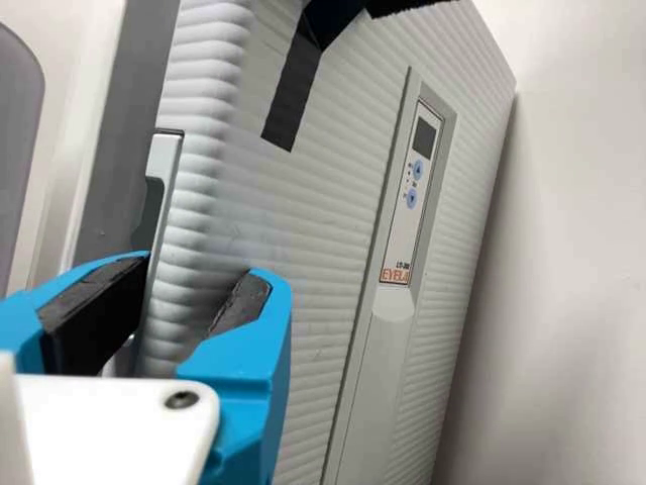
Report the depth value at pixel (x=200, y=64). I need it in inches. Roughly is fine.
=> Approx. 5 in.
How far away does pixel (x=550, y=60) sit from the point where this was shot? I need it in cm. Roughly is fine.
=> Approx. 32 cm.
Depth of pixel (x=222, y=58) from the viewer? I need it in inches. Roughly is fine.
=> Approx. 5 in.
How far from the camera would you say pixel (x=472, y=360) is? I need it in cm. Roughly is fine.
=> Approx. 34 cm.
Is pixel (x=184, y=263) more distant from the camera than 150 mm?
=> No.
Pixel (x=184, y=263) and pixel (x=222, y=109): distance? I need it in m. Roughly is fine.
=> Approx. 0.04 m.
